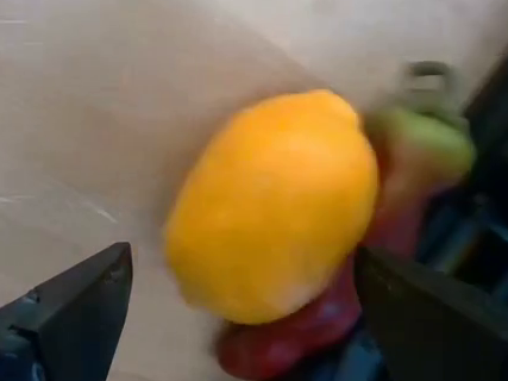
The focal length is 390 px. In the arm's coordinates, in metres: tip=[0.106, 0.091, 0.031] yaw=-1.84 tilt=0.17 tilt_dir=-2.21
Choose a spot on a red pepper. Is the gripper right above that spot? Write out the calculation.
Red pepper: pixel (311, 325)
Where the gripper would land: (253, 261)
Gap right in the picture ~ 0.020 m
Gap up in the picture ~ -0.029 m
Picture right, in the arm's axes = (cos(yaw), sin(yaw)) = (cos(-1.84), sin(-1.84)) = (-0.266, -0.964)
Picture up, in the arm's axes = (-sin(yaw), cos(yaw)) = (0.964, -0.266)
Move = gap right * picture right + gap up * picture up = 0.020 * (-0.266, -0.964) + (-0.029) * (0.964, -0.266) = (-0.033, -0.012) m
Target = tip + move = (0.106, 0.091) + (-0.033, -0.012) = (0.073, 0.079) m
Length of the move = sqrt((-0.033)**2 + (-0.012)**2) = 0.035 m
Lined up (within 0.02 m)? 0.035 >= 0.02, so no
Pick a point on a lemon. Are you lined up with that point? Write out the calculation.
Lemon: pixel (271, 204)
Where the gripper would land: (253, 261)
Gap right in the picture ~ 0.002 m
Gap up in the picture ~ 0.019 m
Picture right, in the arm's axes = (cos(yaw), sin(yaw)) = (cos(-1.84), sin(-1.84)) = (-0.266, -0.964)
Picture up, in the arm's axes = (-sin(yaw), cos(yaw)) = (0.964, -0.266)
Move = gap right * picture right + gap up * picture up = 0.002 * (-0.266, -0.964) + 0.019 * (0.964, -0.266) = (0.018, -0.007) m
Target = tip + move = (0.106, 0.091) + (0.018, -0.007) = (0.124, 0.084) m
Length of the move = sqrt(0.018**2 + (-0.007)**2) = 0.019 m
Lined up (within 0.02 m)? 0.019 < 0.02, so yes
